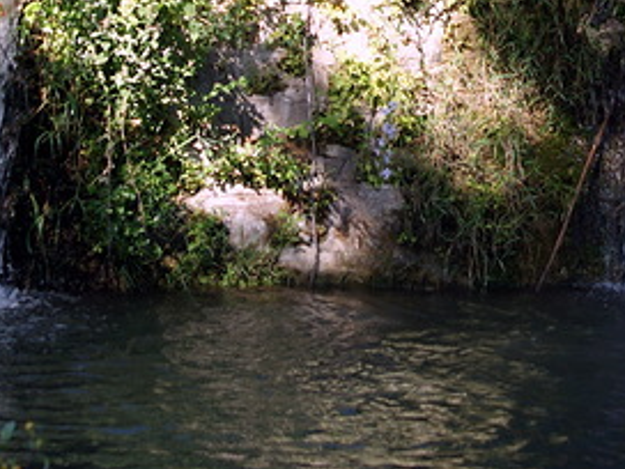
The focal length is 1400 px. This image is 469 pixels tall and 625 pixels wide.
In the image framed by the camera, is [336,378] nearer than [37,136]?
Yes

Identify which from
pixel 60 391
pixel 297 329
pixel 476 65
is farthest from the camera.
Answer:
pixel 476 65

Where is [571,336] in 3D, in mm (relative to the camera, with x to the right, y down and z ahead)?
(1352, 537, 7262)

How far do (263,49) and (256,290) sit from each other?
5.08 feet

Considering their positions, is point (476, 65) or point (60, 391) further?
point (476, 65)

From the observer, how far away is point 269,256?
338 inches

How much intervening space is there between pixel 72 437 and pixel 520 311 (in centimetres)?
324

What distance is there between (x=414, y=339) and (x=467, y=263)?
1377 millimetres

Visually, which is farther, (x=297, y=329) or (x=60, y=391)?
(x=297, y=329)

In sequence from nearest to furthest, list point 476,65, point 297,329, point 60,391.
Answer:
point 60,391, point 297,329, point 476,65

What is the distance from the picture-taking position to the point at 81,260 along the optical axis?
27.8ft

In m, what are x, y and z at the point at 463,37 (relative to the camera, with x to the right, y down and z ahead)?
(0.97, -1.26, 8.89)

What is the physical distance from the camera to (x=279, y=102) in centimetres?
880

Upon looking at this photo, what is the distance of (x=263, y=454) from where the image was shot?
17.3 feet

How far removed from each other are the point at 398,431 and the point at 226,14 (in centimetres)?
380

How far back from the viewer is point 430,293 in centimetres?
843

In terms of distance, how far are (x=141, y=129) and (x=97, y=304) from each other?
114 cm

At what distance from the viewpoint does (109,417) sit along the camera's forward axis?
5784 millimetres

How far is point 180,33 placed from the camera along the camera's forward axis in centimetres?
852

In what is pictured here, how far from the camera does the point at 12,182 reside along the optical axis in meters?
8.36

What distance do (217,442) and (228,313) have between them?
2.43 m

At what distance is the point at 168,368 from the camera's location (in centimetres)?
662

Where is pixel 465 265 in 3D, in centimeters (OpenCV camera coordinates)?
(94, 19, 855)
